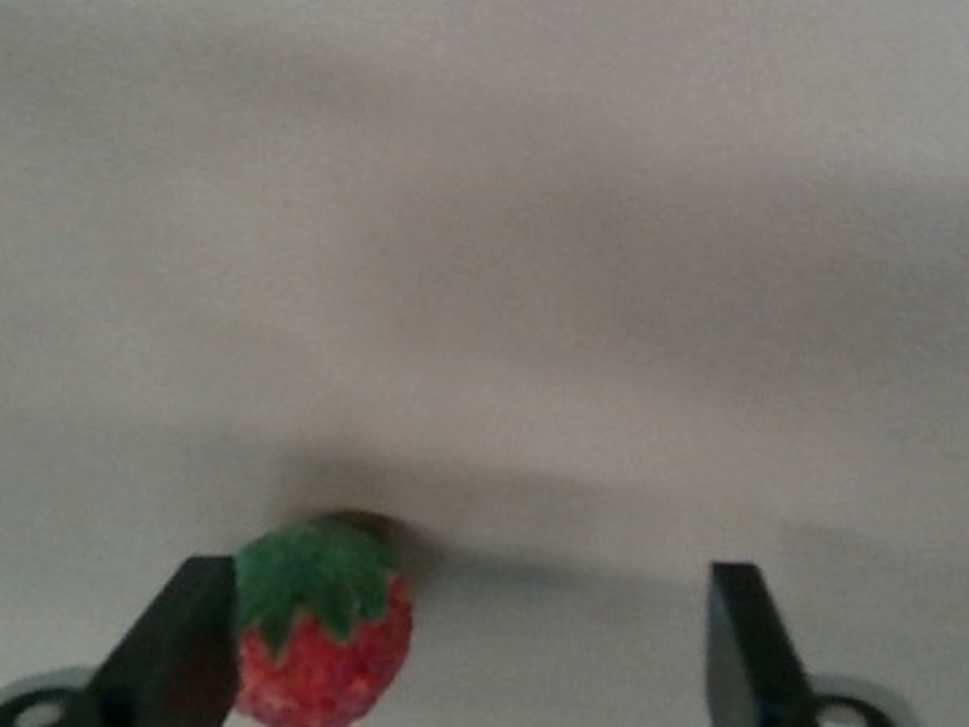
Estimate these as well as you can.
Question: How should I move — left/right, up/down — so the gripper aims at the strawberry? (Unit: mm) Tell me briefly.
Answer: Approximately 24 millimeters to the left and 2 millimeters up.

